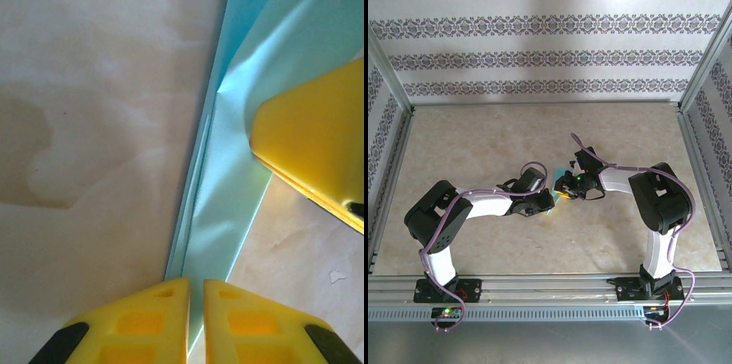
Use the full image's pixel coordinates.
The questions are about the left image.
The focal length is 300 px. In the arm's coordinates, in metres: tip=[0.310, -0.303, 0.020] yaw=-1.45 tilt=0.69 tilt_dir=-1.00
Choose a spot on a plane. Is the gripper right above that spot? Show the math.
Plane: at (221, 204)
Where the gripper would land: (186, 286)
Offset right in the image ≈ 0.011 m
Offset up in the image ≈ 0.027 m
Image right, in the arm's axes = (cos(yaw), sin(yaw)) = (cos(-1.45), sin(-1.45)) = (0.121, -0.993)
Image up, in the arm's axes = (-sin(yaw), cos(yaw)) = (0.993, 0.121)
Move = offset right * image right + offset up * image up = 0.011 * (0.121, -0.993) + 0.027 * (0.993, 0.121) = (0.028, -0.008) m
New position = tip + move = (0.310, -0.303) + (0.028, -0.008) = (0.338, -0.311) m
Distance to move = sqrt(0.028^2 + (-0.008)^2) = 0.029 m
Lined up (within 0.02 m)? 0.029 >= 0.02, so no
